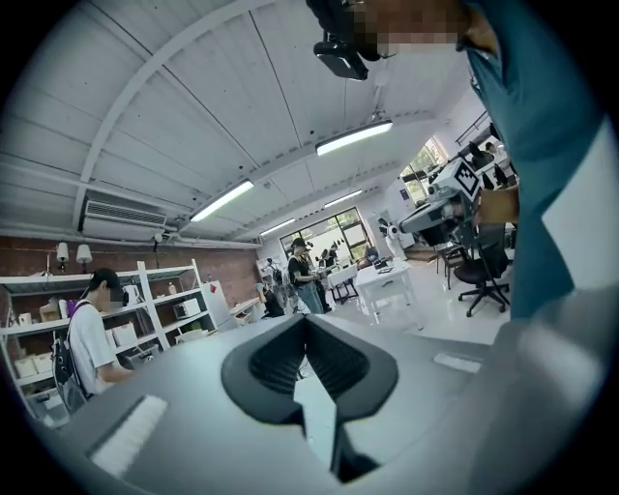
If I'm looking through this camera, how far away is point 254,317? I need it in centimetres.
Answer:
347.6
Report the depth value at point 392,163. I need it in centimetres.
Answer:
381.0
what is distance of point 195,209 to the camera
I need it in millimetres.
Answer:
2351
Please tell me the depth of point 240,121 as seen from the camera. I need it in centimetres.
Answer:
125.4
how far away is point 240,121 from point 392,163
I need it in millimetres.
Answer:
4390
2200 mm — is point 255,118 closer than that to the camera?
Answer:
yep
